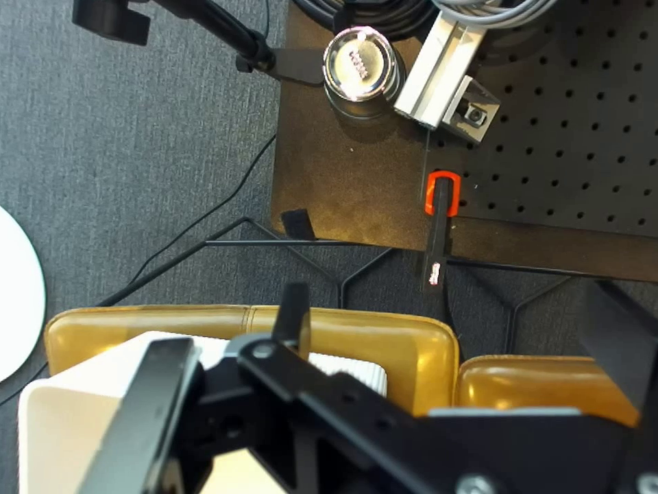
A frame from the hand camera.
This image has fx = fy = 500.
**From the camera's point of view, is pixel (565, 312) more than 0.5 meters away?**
yes

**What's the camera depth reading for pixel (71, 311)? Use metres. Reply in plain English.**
The depth is 0.60 meters.

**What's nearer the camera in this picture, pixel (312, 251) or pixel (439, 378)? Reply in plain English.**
Pretty sure it's pixel (439, 378).

